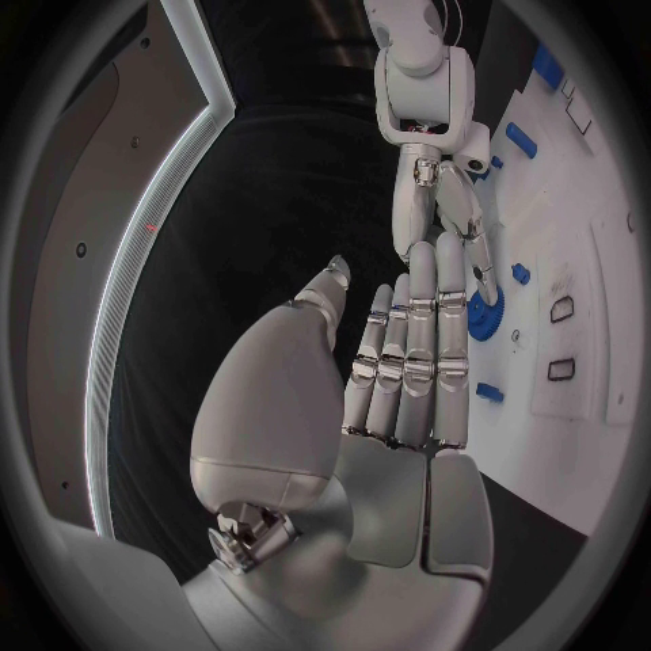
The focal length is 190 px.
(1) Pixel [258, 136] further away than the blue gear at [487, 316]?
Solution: yes
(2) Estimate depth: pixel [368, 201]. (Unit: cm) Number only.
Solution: 66.5
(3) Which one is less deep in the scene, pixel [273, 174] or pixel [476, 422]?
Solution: pixel [476, 422]
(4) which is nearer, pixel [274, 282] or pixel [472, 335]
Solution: pixel [472, 335]
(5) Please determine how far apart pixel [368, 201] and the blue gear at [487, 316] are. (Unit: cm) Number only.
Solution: 64.2
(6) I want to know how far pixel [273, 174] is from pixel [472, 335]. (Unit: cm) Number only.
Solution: 93.0
